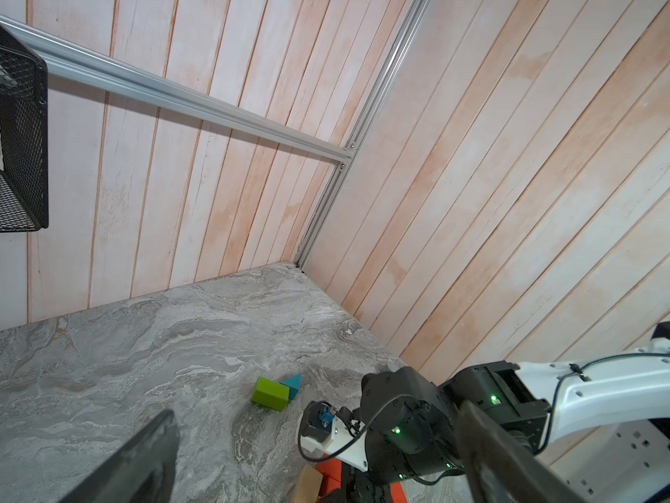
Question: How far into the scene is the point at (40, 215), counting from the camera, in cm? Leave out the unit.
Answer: 24.4

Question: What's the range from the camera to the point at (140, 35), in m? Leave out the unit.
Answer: 0.355

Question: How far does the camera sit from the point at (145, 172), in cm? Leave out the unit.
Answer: 43.3

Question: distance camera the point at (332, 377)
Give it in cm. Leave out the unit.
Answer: 61.7

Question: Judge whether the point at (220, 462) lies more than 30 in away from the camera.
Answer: No

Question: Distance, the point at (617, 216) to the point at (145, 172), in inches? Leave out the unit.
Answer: 36.8

